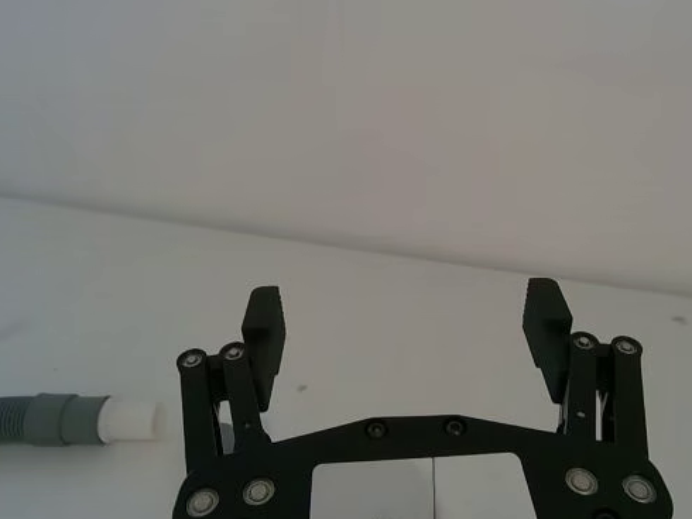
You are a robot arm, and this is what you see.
The photo places the point at (462,223) at a depth of 42.7 cm.
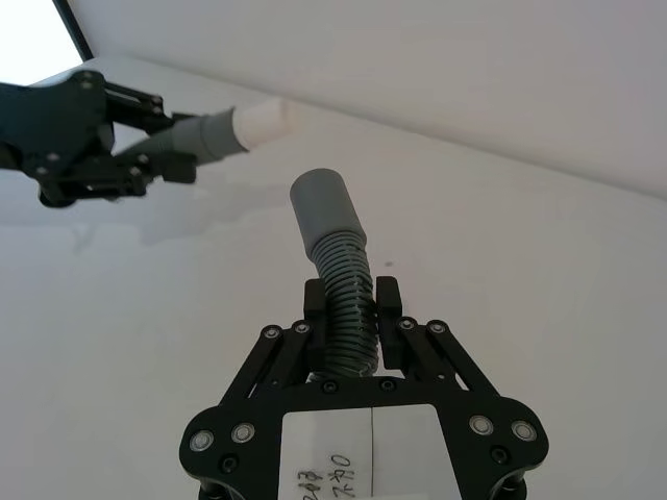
The photo places the point at (336,269) at a depth of 17.1 cm.
